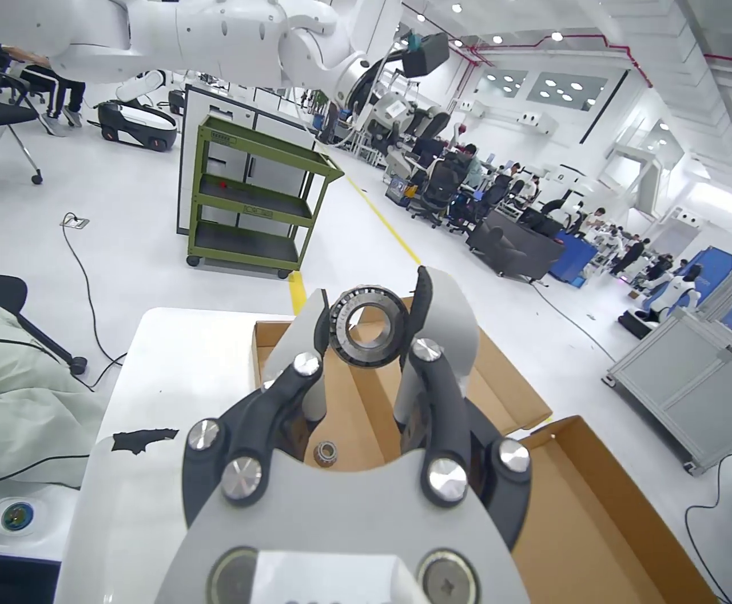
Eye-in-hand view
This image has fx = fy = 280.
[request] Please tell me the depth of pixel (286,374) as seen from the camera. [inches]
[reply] 3.3
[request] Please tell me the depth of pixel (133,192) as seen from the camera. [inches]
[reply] 72.8
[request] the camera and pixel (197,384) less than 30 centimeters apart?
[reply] No.
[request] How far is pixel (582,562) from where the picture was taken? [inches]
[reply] 10.9
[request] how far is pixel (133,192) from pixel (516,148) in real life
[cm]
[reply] 659.4
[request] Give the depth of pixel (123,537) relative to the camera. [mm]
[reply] 285
